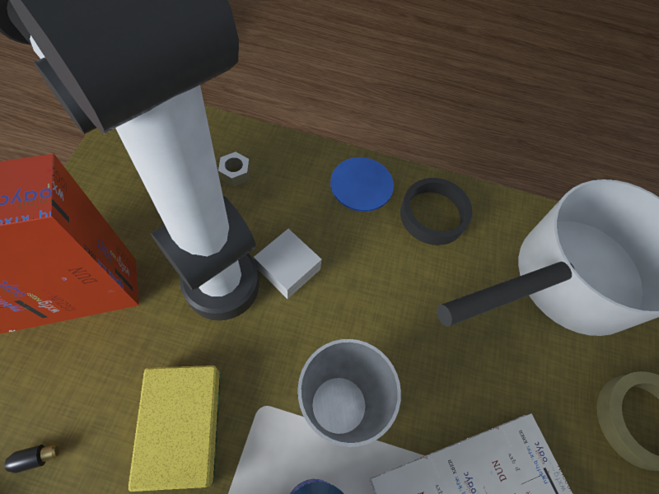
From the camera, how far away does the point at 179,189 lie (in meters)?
0.290

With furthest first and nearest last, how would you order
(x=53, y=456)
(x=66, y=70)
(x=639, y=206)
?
(x=639, y=206)
(x=53, y=456)
(x=66, y=70)

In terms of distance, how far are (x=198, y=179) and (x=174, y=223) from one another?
64mm

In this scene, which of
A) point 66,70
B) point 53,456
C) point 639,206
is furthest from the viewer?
point 639,206

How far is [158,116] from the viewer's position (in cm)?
22.4

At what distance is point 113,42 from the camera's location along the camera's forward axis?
175 millimetres

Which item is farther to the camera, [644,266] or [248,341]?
[644,266]

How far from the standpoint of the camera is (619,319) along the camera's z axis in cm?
48.4

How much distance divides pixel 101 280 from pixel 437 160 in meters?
1.175

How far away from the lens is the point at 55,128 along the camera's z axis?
1.367 metres

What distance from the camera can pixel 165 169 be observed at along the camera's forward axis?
0.877ft

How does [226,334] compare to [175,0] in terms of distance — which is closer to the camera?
[175,0]

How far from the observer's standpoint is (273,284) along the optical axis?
54.0cm

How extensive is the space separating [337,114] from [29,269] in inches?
47.83

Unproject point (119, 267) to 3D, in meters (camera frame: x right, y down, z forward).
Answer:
(-0.227, 0.022, 0.476)

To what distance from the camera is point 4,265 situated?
1.236ft

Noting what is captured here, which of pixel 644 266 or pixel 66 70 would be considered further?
pixel 644 266

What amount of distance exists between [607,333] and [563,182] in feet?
3.333

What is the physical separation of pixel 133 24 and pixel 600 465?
58.0cm

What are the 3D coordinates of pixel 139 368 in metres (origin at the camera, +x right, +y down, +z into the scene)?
(-0.212, 0.135, 0.489)

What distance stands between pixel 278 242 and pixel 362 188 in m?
0.152

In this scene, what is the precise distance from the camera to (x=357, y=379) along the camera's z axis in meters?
0.479

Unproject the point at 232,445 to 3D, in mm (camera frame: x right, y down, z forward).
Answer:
(-102, 208, 461)
